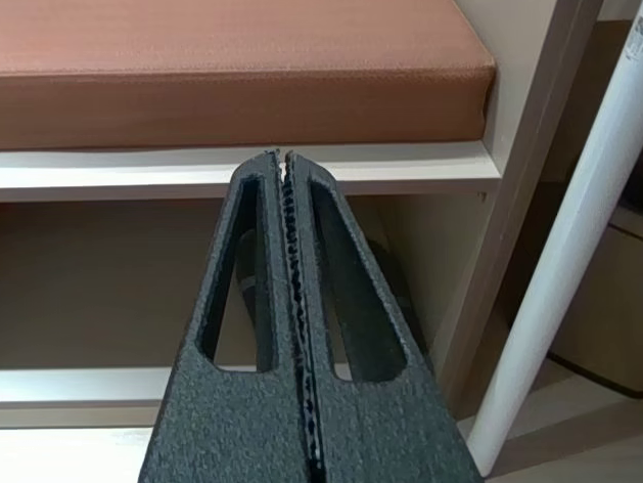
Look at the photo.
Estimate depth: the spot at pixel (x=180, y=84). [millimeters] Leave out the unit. 593
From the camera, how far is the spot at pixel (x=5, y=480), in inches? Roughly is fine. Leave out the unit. 32
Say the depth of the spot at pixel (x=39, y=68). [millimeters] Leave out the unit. 568
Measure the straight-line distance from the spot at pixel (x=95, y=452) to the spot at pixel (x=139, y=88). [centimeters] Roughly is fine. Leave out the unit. 52
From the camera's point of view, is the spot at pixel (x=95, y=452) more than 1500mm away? no
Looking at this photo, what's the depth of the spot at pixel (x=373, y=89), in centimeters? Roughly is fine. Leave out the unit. 63
